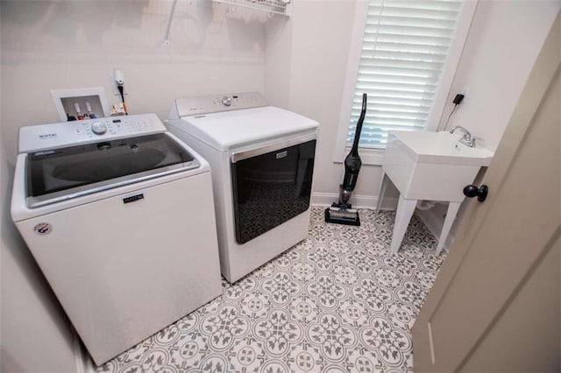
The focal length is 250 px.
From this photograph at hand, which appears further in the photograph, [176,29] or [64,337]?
[176,29]

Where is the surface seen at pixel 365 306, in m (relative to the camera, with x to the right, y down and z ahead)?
(0.52, 0.74, 1.51)

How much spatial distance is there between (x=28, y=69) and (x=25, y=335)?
1.24 metres

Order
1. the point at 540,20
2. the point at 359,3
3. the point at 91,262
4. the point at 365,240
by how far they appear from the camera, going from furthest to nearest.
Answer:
the point at 365,240, the point at 359,3, the point at 540,20, the point at 91,262

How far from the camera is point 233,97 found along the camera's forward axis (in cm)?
171

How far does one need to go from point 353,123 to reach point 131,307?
1.98 m

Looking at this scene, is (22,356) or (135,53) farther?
(135,53)

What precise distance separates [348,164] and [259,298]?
1.23 metres

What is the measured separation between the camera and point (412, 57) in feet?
6.06

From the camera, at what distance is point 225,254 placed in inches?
58.9

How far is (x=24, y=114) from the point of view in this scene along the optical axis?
4.17ft

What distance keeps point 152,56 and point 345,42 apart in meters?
1.34

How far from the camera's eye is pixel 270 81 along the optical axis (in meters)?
2.08

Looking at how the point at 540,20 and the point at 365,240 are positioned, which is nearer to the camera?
the point at 540,20

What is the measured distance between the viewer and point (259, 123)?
1.43 m

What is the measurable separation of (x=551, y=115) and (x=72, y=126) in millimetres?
1839

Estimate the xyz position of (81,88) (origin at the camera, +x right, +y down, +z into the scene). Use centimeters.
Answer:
(-110, -54, 137)

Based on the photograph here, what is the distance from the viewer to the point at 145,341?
1.30 metres

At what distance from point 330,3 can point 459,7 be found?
899 mm

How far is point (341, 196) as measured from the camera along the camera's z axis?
7.43 feet

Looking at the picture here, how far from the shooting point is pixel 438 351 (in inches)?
39.9

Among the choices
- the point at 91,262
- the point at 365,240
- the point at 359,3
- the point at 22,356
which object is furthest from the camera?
the point at 365,240

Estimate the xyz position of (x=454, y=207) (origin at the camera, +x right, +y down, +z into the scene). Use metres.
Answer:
(1.18, 0.15, 1.66)
